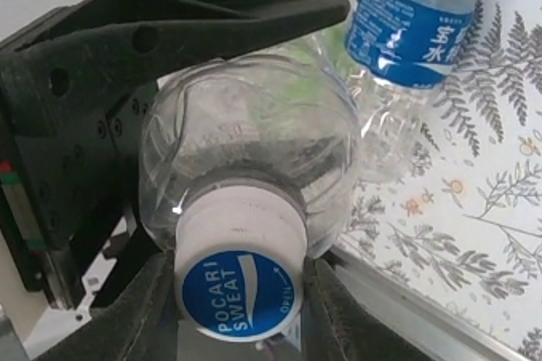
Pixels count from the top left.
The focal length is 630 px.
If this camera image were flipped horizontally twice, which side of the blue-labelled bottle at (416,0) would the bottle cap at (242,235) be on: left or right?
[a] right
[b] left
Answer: b
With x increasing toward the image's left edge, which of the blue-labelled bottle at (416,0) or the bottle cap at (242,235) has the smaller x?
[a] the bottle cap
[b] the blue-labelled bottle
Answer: b
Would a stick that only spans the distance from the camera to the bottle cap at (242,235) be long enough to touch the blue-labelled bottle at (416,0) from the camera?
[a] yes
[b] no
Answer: b
